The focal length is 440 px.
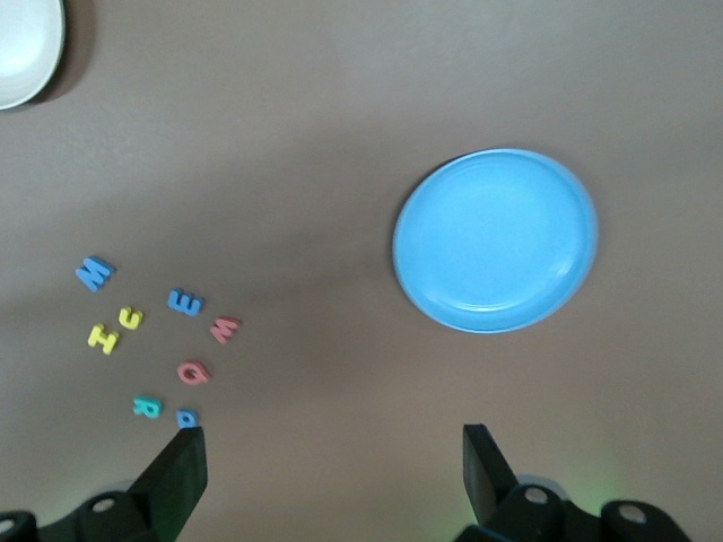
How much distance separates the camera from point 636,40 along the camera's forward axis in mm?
380

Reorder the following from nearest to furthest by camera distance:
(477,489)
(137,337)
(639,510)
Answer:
1. (639,510)
2. (477,489)
3. (137,337)

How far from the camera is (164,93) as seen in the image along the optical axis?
0.426 meters

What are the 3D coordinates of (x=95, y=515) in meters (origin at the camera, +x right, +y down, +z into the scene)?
(-0.061, 0.056, 0.099)

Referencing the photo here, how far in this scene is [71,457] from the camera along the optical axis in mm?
643

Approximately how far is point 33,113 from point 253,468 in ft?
1.677

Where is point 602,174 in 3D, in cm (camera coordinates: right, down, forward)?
(23.6, -9.7, 42.8)

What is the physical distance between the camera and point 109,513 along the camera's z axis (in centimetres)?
10.0

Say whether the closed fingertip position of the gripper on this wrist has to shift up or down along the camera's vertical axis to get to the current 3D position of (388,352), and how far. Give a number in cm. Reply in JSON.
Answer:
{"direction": "down", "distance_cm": 3.7}

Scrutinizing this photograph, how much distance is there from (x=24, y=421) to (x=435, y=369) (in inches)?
23.14

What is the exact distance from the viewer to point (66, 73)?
42.5 cm

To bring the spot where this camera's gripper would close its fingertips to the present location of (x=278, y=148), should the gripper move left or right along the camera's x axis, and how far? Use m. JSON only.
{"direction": "left", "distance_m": 0.075}

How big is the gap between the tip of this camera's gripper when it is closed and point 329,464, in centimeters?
49.4

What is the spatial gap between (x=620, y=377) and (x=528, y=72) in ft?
1.207

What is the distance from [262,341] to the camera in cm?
53.5

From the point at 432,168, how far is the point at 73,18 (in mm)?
366

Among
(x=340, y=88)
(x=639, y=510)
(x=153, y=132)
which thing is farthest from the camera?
(x=153, y=132)

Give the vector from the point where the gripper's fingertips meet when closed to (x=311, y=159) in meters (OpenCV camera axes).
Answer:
(-0.042, -0.174, 0.279)

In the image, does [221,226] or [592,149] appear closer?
[592,149]

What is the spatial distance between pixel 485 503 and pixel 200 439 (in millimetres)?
94

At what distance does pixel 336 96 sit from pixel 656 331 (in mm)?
436

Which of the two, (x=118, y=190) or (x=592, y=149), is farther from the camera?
(x=118, y=190)

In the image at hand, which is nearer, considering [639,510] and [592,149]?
[639,510]

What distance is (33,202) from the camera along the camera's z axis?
18.98 inches

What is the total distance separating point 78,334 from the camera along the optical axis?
0.551 metres

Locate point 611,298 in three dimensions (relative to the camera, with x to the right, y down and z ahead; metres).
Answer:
(0.274, 0.029, 0.480)

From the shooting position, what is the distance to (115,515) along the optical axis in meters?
0.099
